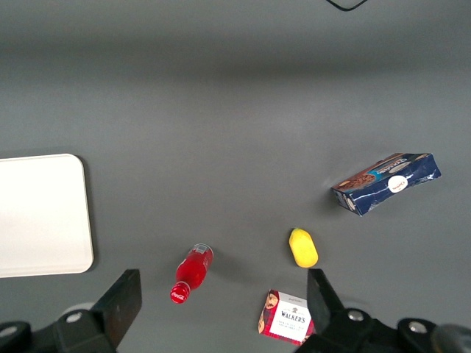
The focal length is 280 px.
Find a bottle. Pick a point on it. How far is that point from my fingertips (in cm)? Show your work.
Where the fingertips would meet: at (221, 274), depth ≈ 15.5 cm
Bottle: at (192, 271), depth ≈ 49.8 cm
Forward = object depth - fingertip depth = 49.8 - 15.5 = 34.3 cm
Right of the fingertips ≈ -7.2 cm
Down from the fingertips ≈ 11.4 cm
Distance = √(forward² + right² + down²) = √(34.3² + (-7.2)² + 11.4²) = 36.9 cm
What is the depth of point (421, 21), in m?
0.58
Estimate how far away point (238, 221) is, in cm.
61.8
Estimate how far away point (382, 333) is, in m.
0.09
